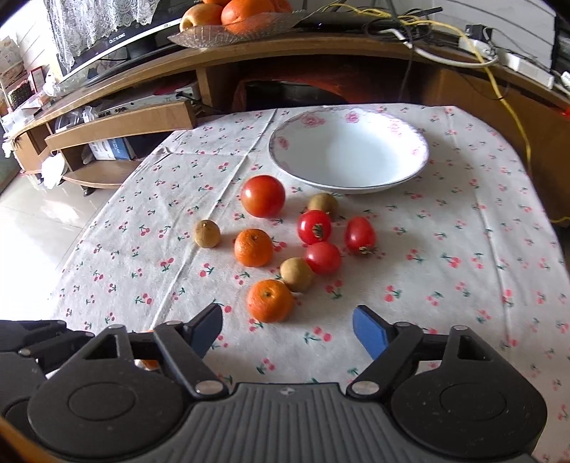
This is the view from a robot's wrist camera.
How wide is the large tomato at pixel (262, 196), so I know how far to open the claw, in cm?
About 4.2 centimeters.
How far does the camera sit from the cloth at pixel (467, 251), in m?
About 0.207 meters.
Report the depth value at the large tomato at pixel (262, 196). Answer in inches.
About 9.4 inches.
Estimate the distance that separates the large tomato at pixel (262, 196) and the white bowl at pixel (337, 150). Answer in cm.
About 13.8 centimeters.
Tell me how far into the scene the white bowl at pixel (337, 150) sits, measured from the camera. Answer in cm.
About 31.5 centimeters.
